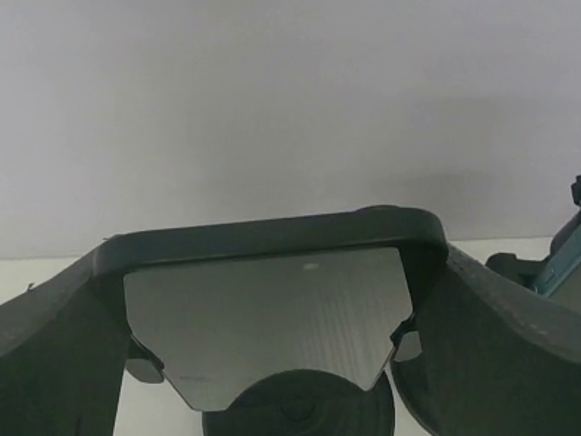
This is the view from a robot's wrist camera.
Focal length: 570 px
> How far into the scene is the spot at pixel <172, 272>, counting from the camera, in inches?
4.3 inches or so.
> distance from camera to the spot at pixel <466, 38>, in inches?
Approximately 9.4 inches.
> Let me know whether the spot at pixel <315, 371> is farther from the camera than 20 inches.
no
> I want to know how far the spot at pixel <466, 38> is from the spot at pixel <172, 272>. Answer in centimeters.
Just about 18.4 centimeters.
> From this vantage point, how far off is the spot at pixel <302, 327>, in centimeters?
It's roughly 14.7 centimeters from the lens.
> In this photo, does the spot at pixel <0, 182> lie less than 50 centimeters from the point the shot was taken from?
yes
